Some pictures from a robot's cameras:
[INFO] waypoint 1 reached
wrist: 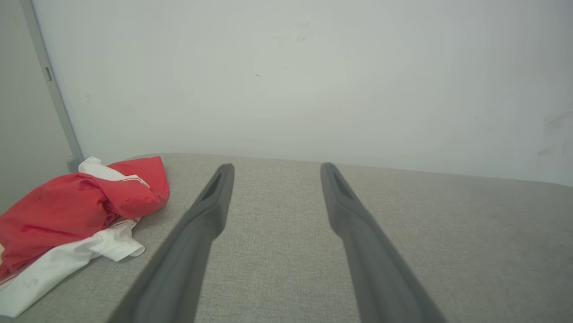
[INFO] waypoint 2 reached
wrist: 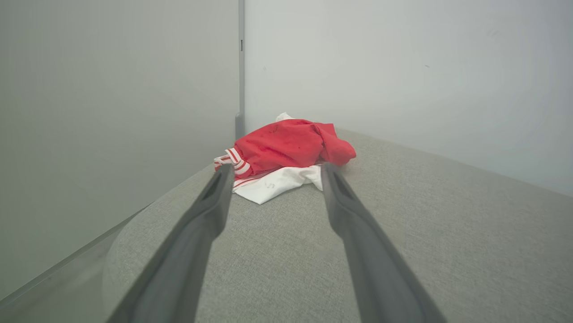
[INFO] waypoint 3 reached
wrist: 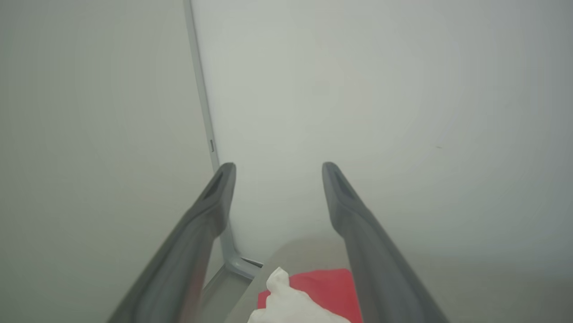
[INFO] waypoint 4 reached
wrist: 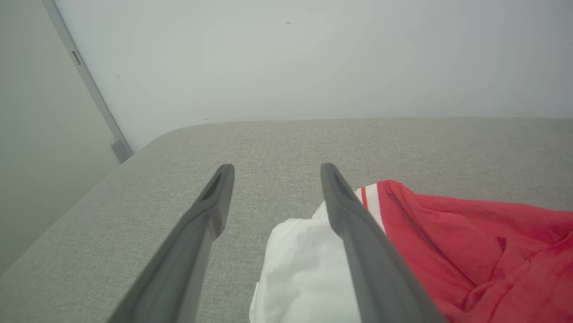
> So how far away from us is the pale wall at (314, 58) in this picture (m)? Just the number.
0.522
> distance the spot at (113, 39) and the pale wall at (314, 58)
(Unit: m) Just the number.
0.536
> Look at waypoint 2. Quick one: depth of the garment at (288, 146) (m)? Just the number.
0.330
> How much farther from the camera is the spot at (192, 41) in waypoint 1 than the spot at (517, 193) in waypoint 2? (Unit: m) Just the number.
0.211
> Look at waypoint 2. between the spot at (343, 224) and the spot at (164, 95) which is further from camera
spot at (164, 95)
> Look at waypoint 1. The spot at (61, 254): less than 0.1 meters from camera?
no
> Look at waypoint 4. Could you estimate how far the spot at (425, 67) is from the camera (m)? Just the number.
0.493
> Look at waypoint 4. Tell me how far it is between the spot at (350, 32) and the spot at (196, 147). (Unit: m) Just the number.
0.408
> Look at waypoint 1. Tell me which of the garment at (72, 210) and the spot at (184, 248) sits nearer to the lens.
spot at (184, 248)
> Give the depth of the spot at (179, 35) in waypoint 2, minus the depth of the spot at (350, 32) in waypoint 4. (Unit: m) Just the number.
0.121
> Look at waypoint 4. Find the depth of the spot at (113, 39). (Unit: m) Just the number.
0.569
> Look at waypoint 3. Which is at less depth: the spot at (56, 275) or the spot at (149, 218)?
spot at (56, 275)
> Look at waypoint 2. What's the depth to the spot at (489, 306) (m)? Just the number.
0.196
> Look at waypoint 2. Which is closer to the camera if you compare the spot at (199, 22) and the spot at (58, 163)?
spot at (58, 163)
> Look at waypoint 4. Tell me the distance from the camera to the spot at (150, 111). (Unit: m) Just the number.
0.686
